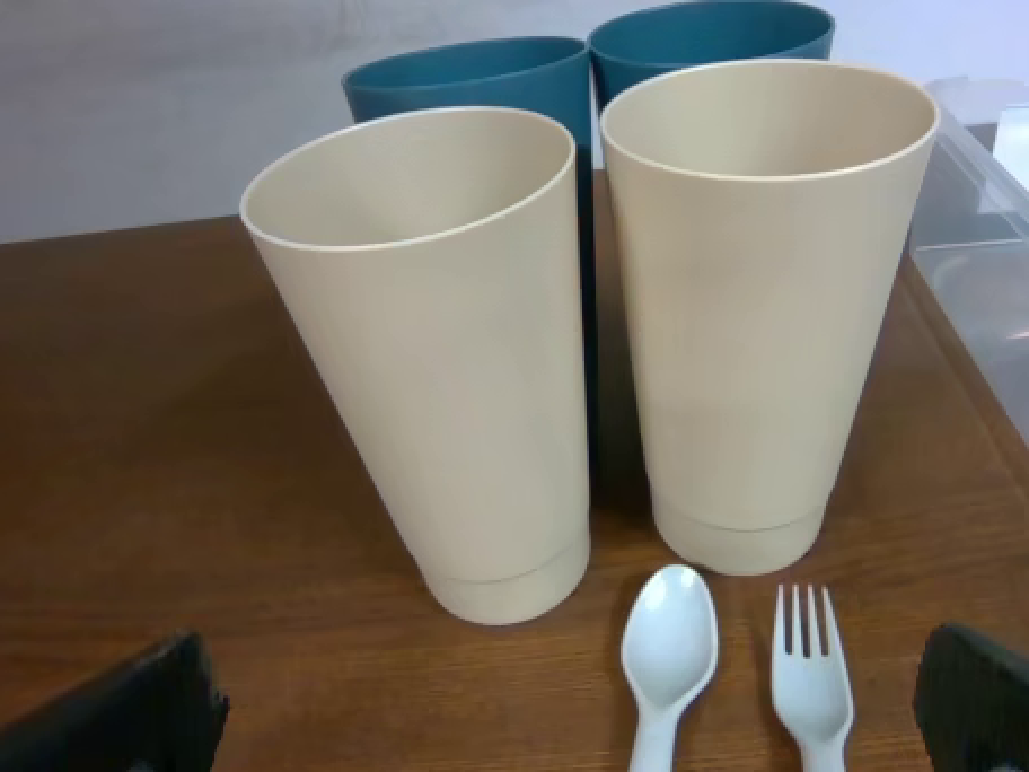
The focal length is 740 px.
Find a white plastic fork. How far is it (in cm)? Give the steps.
Location: (811, 676)
Edges: (774, 705), (850, 692)
Size in the image = sqrt((850 - 774)**2 + (705 - 692)**2) = 77 px
Actual size ~ 2.5 cm
Distance = focal length * actual size / size in the image = 740 * 2.5 / 77 = 24.0 cm
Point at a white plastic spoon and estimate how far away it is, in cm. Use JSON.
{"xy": [671, 633], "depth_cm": 25.9}
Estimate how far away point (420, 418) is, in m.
0.20
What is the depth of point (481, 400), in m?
0.20
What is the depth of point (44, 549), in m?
0.34
